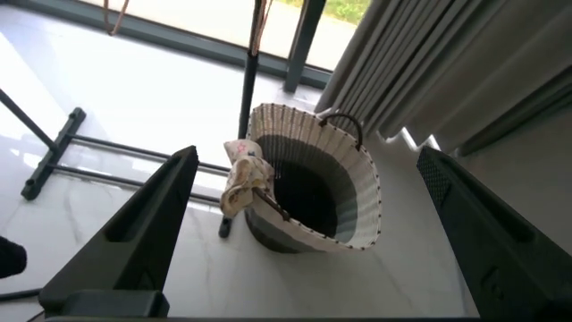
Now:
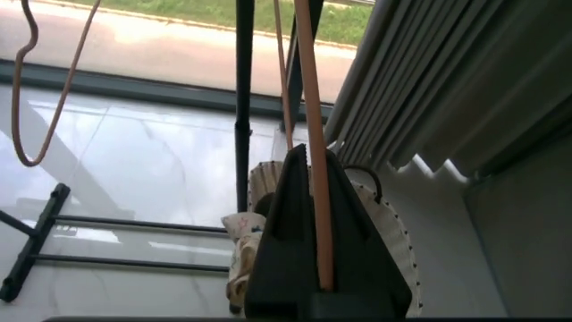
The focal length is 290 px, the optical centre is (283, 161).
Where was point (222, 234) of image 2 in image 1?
[221, 172]
